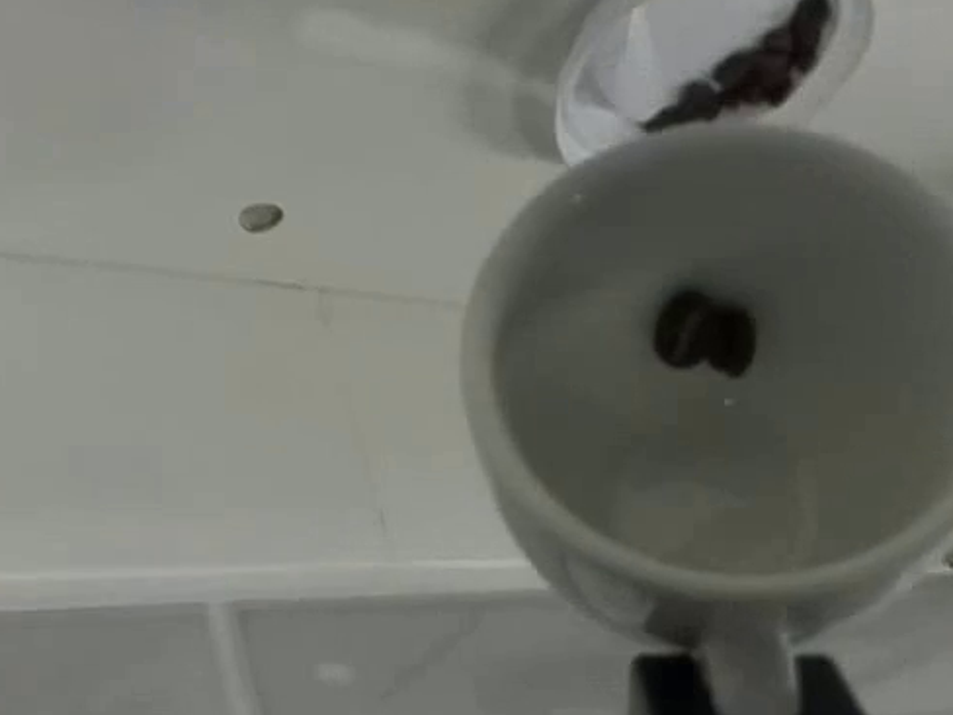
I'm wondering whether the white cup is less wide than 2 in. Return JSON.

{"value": false}

